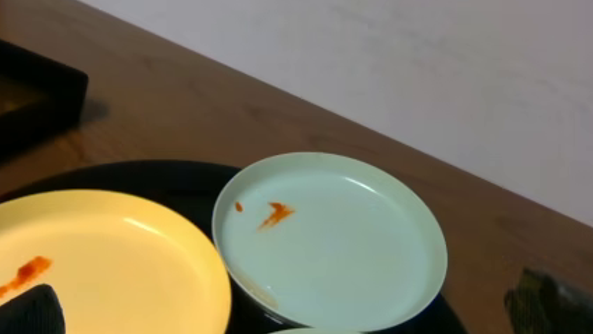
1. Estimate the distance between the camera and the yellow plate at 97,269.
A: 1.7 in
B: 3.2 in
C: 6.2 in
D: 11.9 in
D: 11.9 in
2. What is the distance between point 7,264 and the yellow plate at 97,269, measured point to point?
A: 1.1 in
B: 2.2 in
B: 2.2 in
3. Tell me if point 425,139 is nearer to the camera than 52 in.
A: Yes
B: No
A: Yes
